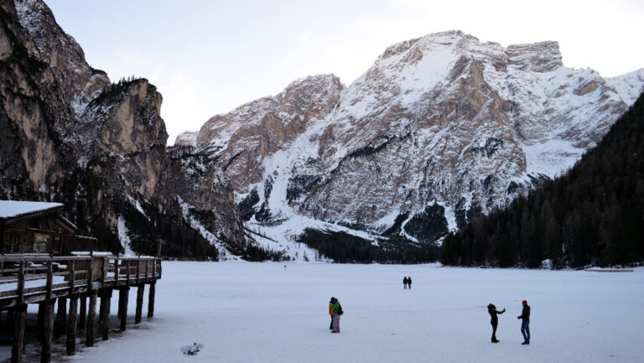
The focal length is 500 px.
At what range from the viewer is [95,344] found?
2356 cm

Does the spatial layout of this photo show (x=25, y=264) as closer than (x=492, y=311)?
Yes

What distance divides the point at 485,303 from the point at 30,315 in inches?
1365

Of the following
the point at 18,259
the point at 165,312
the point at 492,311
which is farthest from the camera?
the point at 165,312

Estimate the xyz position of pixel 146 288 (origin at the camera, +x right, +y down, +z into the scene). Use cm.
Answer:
(-1796, 1097, 5144)

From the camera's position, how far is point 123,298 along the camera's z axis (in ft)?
92.2

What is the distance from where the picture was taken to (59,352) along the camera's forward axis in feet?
71.8

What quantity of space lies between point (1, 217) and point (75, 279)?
864 cm

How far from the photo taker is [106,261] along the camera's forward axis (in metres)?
24.8

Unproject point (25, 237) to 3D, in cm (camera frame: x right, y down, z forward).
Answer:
(-1769, 335, 3003)

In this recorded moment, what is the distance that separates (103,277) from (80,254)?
7.13m

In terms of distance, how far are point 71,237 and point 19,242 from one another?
697cm

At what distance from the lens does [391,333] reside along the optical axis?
1097 inches

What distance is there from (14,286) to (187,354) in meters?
7.45

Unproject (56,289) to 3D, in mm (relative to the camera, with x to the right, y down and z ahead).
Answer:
(-10292, 4195, 19516)

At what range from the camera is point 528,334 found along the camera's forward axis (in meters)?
24.5

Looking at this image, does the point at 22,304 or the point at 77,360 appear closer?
the point at 22,304

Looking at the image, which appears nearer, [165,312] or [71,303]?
[71,303]

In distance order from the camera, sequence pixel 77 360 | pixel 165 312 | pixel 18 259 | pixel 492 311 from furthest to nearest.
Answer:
pixel 165 312 → pixel 492 311 → pixel 77 360 → pixel 18 259

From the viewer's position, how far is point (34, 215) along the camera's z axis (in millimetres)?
29641

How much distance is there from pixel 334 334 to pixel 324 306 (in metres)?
14.7

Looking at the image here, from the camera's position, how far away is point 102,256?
24.6 m

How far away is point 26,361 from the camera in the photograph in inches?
772
